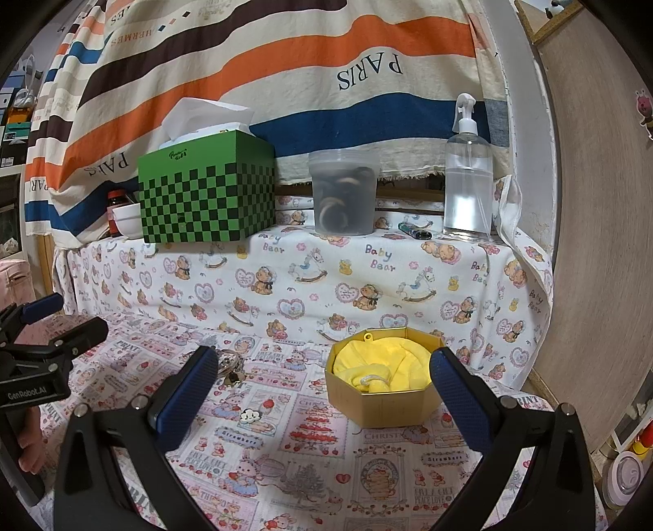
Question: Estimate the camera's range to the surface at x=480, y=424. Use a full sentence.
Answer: The picture puts the surface at x=480, y=424 at a depth of 0.057 m.

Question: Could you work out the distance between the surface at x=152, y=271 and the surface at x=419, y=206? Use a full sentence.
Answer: The 3D distance between the surface at x=152, y=271 and the surface at x=419, y=206 comes to 0.439 m.

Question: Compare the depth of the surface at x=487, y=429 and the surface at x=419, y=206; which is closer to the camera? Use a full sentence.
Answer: Measured from the camera, the closer of the surface at x=487, y=429 and the surface at x=419, y=206 is the surface at x=487, y=429.

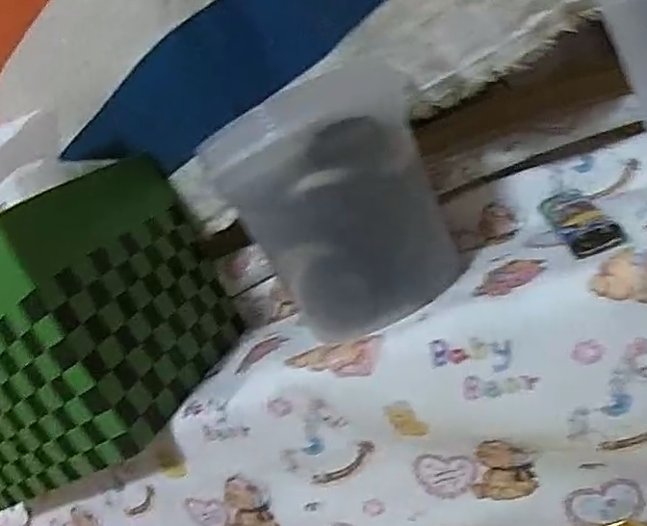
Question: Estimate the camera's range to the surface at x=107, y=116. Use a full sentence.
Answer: The picture puts the surface at x=107, y=116 at a depth of 0.341 m.

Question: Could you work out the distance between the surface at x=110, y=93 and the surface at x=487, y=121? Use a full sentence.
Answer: The 3D distance between the surface at x=110, y=93 and the surface at x=487, y=121 comes to 0.221 m.

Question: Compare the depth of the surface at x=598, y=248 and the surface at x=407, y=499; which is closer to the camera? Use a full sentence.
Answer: Measured from the camera, the closer of the surface at x=598, y=248 and the surface at x=407, y=499 is the surface at x=598, y=248.

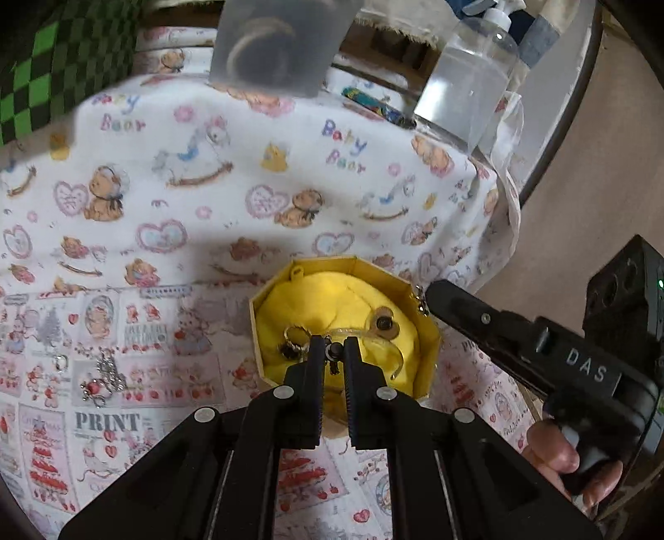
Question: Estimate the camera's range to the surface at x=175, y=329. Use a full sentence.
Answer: The picture puts the surface at x=175, y=329 at a depth of 0.151 m.

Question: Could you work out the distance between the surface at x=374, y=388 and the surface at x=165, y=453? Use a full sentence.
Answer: The 3D distance between the surface at x=374, y=388 and the surface at x=165, y=453 comes to 0.072 m.

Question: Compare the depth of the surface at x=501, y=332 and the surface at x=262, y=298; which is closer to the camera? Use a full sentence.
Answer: Measured from the camera, the closer of the surface at x=501, y=332 and the surface at x=262, y=298 is the surface at x=501, y=332.

